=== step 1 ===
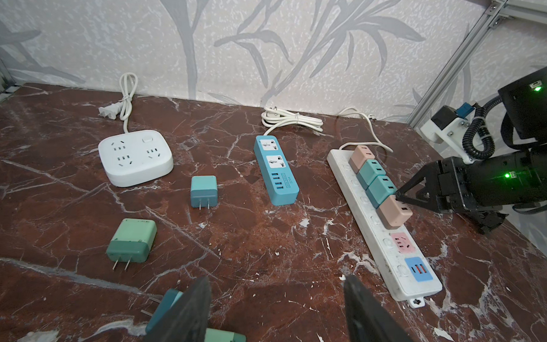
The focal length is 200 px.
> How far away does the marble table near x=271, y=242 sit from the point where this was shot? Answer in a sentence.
The image puts the marble table near x=271, y=242 at a depth of 32.5 cm.
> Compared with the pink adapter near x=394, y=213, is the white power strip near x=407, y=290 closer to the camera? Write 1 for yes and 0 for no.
1
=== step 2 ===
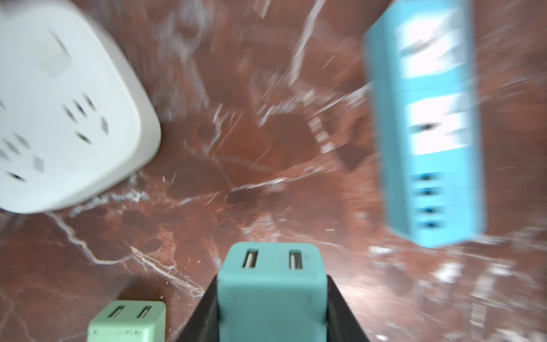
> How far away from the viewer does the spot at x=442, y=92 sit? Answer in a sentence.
The spot at x=442, y=92 lies at roughly 13.4 cm from the camera.
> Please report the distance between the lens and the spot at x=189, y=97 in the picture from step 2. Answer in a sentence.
Seen from the camera, the spot at x=189, y=97 in the picture from step 2 lies at a depth of 15.2 cm.
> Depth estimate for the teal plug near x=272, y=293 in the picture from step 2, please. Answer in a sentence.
In camera coordinates, the teal plug near x=272, y=293 in the picture from step 2 has a depth of 7.0 cm.
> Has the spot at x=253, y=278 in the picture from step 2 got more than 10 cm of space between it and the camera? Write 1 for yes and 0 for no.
0
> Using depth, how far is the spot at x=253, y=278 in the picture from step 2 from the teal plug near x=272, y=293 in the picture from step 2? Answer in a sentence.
The Euclidean distance from the spot at x=253, y=278 in the picture from step 2 to the teal plug near x=272, y=293 in the picture from step 2 measures 0.8 cm.
